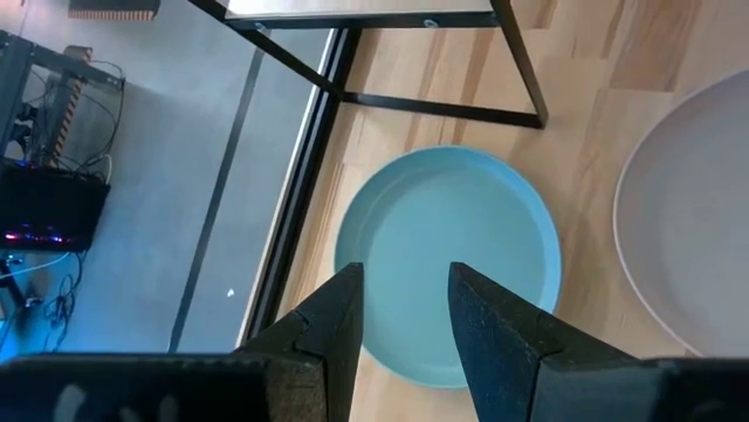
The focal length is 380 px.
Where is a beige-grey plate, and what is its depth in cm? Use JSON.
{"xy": [682, 189], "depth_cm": 23.8}
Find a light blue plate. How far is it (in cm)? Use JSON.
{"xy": [446, 209], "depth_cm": 31.6}
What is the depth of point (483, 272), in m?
0.29
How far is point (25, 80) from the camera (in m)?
2.38
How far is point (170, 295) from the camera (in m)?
1.91
